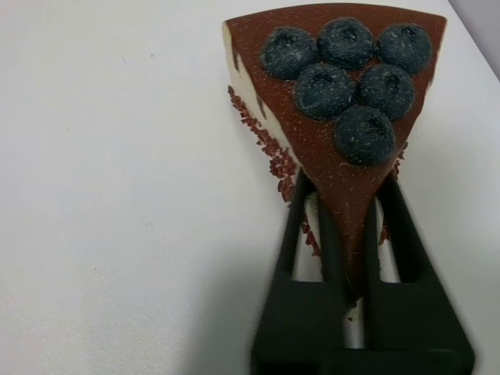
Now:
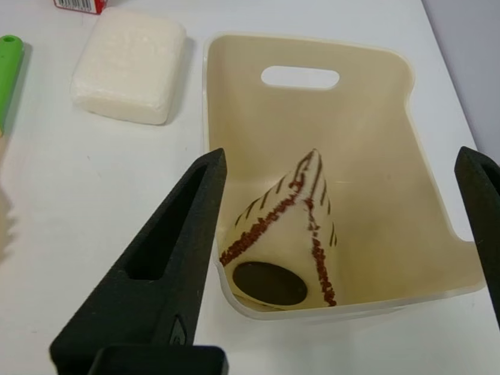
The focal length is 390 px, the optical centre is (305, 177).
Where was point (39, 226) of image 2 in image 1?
out of view
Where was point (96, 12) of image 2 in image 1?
out of view
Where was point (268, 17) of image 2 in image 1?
out of view
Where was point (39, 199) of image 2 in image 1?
out of view
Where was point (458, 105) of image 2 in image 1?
out of view
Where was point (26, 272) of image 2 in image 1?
out of view
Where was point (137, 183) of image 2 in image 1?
out of view
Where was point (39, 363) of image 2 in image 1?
out of view
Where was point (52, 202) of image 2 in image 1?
out of view
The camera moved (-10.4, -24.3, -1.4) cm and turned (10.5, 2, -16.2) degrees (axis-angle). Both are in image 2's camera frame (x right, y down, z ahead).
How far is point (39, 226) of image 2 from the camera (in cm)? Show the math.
Same point in image 1: out of view, so can't triangulate
Estimated depth ≈ 22.0 cm
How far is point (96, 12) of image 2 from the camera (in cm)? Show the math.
Same point in image 1: out of view, so can't triangulate
Estimated depth ≈ 30.5 cm
